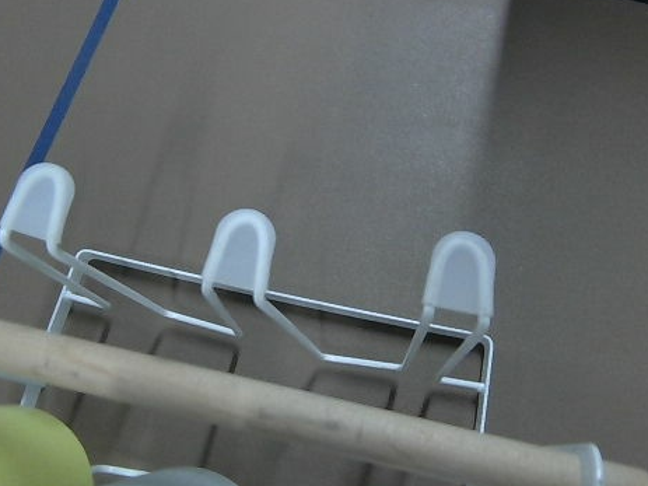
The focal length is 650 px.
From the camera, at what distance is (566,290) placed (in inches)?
13.92

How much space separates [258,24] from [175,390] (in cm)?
30.2

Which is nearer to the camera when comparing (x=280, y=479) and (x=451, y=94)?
(x=280, y=479)

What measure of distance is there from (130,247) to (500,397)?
0.711 ft

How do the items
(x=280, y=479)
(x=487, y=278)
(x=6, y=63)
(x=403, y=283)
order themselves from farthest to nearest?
(x=6, y=63) → (x=403, y=283) → (x=280, y=479) → (x=487, y=278)

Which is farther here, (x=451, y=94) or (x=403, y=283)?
(x=451, y=94)

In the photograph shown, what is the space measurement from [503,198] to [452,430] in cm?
22.9

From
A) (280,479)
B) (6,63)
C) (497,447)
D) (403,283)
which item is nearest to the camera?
(497,447)

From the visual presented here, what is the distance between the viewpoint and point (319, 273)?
36.0 cm

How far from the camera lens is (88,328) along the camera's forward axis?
0.352 meters

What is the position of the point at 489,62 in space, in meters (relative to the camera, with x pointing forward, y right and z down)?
(0.399, 0.103, -0.112)

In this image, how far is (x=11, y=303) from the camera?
0.359 m

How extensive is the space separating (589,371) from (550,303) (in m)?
0.040

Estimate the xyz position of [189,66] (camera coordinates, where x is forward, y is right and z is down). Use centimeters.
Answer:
(40.4, -8.5, -11.1)

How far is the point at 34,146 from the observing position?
0.390 metres

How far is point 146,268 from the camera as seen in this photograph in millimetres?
357

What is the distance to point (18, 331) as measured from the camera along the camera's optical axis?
17.8 centimetres

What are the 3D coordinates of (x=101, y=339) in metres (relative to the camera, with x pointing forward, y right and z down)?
(0.350, -0.120, 0.052)

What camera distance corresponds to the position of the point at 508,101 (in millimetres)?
391

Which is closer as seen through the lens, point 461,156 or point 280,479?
point 280,479

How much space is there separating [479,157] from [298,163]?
0.349ft

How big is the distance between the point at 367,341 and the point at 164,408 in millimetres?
186

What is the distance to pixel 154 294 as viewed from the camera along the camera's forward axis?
0.356 metres
